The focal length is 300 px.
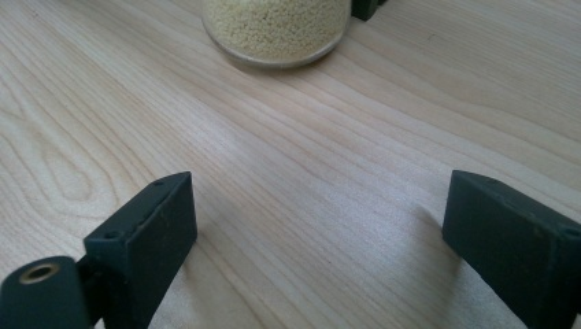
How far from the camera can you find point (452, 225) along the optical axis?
0.081m

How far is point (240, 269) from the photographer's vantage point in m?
0.088

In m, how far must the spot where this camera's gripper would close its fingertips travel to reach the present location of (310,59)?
0.051

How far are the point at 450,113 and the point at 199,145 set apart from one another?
9.7cm

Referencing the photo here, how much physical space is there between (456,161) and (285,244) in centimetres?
6.8

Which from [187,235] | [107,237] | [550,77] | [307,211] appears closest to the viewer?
[107,237]

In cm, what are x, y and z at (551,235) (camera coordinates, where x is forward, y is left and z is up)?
(5.4, -4.8, -1.3)

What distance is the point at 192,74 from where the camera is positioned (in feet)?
0.417

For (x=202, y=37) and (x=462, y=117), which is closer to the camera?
(x=462, y=117)

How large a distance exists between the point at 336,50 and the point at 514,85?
76 mm

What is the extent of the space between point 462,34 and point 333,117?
0.263 feet

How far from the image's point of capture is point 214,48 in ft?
0.443

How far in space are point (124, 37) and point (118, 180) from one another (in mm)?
77

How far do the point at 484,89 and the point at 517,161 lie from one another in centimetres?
3.4

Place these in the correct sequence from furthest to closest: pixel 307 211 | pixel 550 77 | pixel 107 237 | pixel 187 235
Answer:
pixel 550 77 → pixel 307 211 → pixel 187 235 → pixel 107 237

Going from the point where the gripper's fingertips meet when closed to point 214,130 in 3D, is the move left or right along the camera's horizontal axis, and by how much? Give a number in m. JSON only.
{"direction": "left", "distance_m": 0.037}

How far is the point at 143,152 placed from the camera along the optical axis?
10.8 centimetres

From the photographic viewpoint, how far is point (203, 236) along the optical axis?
3.66 inches

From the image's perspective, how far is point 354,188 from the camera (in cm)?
10.1

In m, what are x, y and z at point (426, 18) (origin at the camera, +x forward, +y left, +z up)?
(0.145, -0.067, 0.072)

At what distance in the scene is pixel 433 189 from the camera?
100 millimetres

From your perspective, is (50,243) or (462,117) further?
(462,117)

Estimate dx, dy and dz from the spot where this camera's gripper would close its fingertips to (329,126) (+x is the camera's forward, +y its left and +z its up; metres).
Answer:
(0.001, -0.006, 0.023)

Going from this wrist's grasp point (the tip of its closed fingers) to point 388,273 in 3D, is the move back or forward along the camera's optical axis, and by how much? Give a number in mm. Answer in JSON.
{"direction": "back", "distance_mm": 25}

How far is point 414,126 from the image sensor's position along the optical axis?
113mm

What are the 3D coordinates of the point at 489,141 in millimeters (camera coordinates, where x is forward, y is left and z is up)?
(109, -74, 9)
